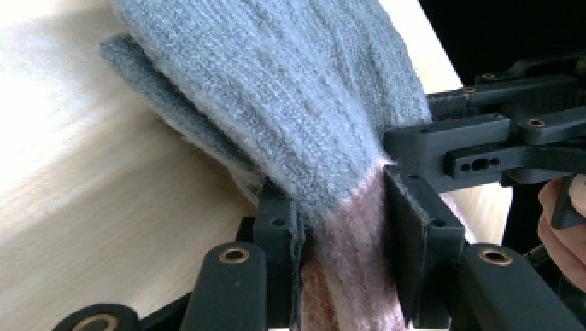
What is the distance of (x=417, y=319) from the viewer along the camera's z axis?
0.079 metres

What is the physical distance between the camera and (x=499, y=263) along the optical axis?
66 mm

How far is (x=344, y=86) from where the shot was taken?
0.116 meters

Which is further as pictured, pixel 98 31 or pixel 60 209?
pixel 98 31

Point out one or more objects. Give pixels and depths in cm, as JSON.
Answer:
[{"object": "knitted glove", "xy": [289, 89], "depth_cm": 9.5}]

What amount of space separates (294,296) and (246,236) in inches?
0.69

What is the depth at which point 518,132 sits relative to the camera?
0.119 m

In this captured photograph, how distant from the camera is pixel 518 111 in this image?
157 millimetres

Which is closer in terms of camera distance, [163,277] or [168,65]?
[168,65]

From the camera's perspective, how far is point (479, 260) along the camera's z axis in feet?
0.220

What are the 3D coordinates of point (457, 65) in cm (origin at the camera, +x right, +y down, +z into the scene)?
(15.6, -9.5, 34.6)

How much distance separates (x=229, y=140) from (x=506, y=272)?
6.7 cm

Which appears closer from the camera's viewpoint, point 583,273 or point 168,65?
point 168,65

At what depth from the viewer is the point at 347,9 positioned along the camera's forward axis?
0.461 feet

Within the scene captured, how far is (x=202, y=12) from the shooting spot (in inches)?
3.69

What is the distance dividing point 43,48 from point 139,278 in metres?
0.074

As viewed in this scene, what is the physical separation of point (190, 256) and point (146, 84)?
60 mm

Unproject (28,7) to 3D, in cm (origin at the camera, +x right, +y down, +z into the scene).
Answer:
(-7.8, -4.7, 11.4)
